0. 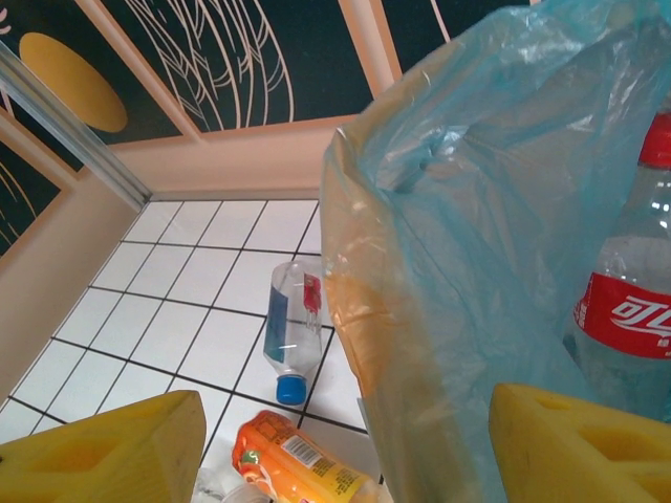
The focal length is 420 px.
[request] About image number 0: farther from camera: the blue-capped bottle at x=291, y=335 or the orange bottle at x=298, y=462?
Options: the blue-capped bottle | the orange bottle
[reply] the blue-capped bottle
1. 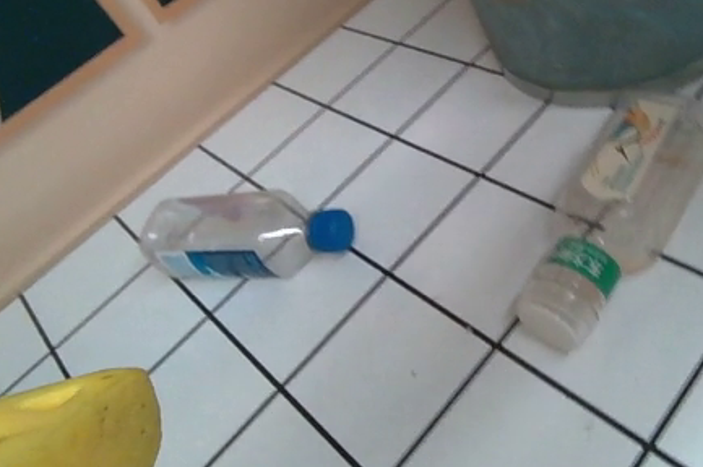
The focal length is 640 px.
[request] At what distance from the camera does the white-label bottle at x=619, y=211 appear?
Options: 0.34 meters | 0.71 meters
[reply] 0.34 meters
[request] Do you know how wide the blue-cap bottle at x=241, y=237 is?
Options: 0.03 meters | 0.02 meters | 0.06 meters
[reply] 0.06 meters
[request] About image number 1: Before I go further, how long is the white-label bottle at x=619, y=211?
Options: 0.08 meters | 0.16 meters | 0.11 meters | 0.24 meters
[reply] 0.16 meters
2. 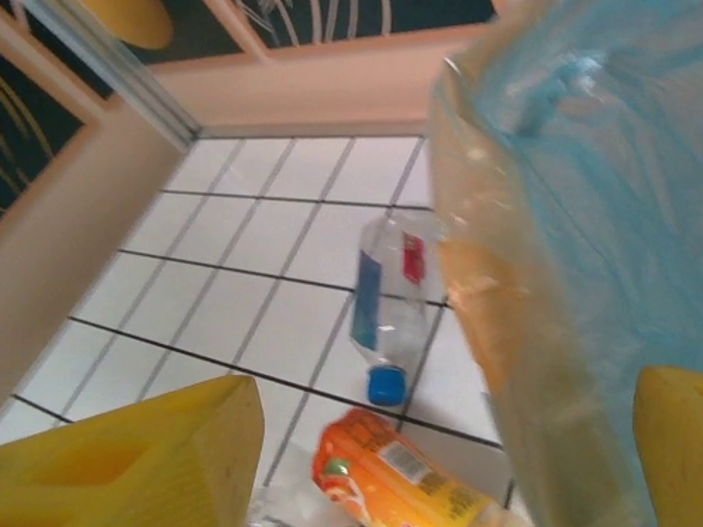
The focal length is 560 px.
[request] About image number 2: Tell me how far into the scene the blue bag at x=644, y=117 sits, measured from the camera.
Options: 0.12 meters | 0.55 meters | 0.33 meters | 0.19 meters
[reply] 0.19 meters
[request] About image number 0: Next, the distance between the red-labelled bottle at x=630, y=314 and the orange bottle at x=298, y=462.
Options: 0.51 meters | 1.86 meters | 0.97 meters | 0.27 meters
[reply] 0.27 meters
